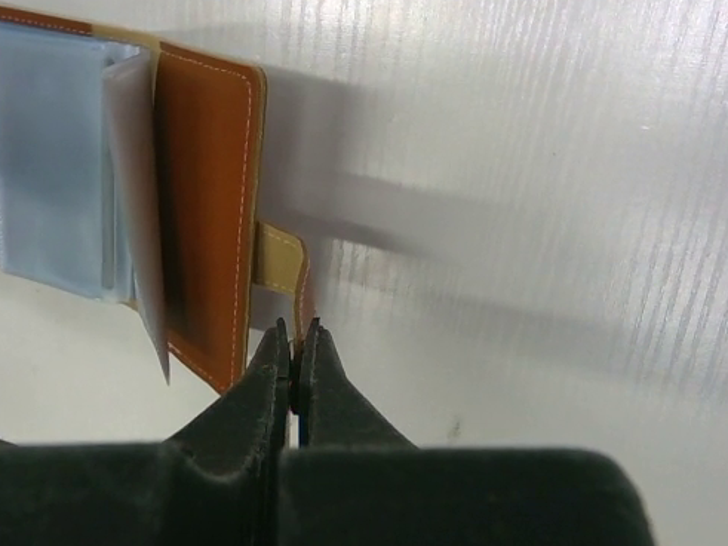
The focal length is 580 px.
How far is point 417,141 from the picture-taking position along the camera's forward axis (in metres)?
0.177

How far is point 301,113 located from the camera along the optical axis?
0.185 meters

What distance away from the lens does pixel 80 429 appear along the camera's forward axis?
26.3 centimetres

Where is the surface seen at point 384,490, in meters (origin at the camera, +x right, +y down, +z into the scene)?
(0.001, 0.012, 0.033)

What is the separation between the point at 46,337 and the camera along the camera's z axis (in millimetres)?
252

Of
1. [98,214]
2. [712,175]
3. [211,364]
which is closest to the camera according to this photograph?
[712,175]

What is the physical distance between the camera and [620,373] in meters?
0.179

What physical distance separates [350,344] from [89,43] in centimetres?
13.5

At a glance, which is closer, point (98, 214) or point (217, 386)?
point (217, 386)

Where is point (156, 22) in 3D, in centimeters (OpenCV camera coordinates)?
(-7.0, -8.5, 19.1)

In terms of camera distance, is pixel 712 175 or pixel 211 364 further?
pixel 211 364

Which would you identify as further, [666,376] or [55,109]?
[55,109]

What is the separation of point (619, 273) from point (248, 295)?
0.107m

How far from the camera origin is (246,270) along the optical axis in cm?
16.4

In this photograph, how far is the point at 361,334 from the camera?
0.663ft

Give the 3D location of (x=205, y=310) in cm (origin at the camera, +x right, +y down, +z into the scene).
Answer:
(-4.9, 1.2, 17.8)

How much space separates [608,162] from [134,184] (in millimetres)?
135

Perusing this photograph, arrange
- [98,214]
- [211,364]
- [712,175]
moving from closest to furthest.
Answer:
[712,175] → [211,364] → [98,214]

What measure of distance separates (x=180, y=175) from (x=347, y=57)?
6.2cm

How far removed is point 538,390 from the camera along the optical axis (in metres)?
0.189

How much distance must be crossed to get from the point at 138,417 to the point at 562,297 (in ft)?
0.596

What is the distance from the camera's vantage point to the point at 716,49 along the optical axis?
148mm
